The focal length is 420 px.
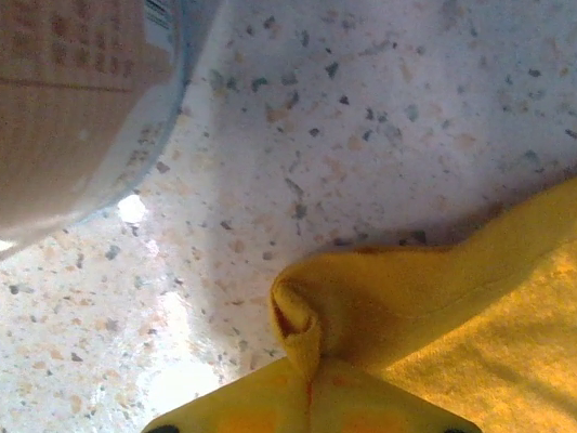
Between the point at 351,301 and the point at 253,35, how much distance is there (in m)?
0.055

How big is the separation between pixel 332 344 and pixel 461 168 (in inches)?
1.75

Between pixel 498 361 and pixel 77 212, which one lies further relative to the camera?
pixel 498 361

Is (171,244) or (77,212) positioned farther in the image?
(171,244)

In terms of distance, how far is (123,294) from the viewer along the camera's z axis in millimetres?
90

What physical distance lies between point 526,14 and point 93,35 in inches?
2.78

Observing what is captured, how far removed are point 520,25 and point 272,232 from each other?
59 millimetres

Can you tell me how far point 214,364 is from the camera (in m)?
0.094

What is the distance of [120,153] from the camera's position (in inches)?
2.47

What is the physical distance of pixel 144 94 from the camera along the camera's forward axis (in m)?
0.061

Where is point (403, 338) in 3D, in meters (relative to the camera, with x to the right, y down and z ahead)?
(0.024, 0.026, 0.088)

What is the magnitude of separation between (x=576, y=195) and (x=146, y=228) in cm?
8.5

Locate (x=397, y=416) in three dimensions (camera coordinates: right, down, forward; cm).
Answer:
(1.8, 3.2, 6.6)

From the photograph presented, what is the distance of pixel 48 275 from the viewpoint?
90 millimetres

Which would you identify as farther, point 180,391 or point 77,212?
point 180,391

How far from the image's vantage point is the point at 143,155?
7.3 centimetres

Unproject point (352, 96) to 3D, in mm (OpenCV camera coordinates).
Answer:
(12, -22, 78)

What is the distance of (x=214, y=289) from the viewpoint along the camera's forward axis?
8.9cm

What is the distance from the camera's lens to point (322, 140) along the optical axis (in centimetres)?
8.0

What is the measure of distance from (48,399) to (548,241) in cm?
11.5

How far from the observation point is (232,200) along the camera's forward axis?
0.084 m
